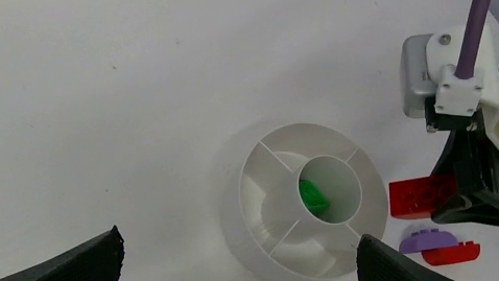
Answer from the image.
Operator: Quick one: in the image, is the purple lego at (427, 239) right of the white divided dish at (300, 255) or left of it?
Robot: Right.
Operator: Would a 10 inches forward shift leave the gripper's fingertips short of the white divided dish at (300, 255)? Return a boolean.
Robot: False
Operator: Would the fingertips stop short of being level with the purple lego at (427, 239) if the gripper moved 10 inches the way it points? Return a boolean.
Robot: False
